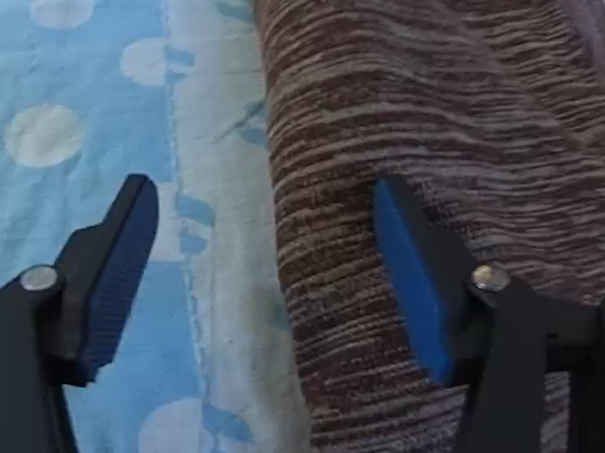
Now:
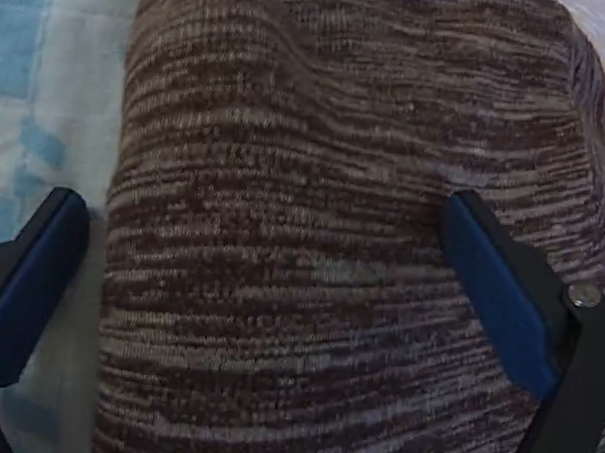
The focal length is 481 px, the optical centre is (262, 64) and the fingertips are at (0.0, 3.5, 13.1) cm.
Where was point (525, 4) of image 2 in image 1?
out of view
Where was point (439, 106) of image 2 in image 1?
out of view
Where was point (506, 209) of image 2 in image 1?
[505, 49]
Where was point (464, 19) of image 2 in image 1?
out of view
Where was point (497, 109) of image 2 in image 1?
out of view
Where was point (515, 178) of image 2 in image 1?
[507, 27]
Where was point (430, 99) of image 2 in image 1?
out of view
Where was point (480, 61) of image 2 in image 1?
out of view
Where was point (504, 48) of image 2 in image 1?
out of view
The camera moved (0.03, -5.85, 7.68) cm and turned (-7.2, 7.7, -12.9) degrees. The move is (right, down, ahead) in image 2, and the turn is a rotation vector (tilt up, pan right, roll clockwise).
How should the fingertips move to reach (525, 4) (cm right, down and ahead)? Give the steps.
Same point in image 1: out of view, so can't triangulate
Estimated depth ≈ 16.0 cm
Right of the camera ≈ 9.9 cm
Down from the camera ≈ -2.3 cm
From the fingertips = (right, down, depth) - fingertips = (9.9, -2.3, 16.0) - (0.0, 3.5, 13.1) = (9.9, -5.8, 2.9) cm
Is that point where the fingertips would close? no
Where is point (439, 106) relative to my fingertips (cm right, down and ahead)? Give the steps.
Same point in image 1: out of view, so can't triangulate
Estimated depth ≈ 12.8 cm
Right of the camera ≈ 5.0 cm
Down from the camera ≈ 1.2 cm
From the fingertips = (right, down, depth) - fingertips = (5.0, 1.2, 12.8) - (0.0, 3.5, 13.1) = (5.0, -2.3, -0.3) cm
Is that point where the fingertips would close? no
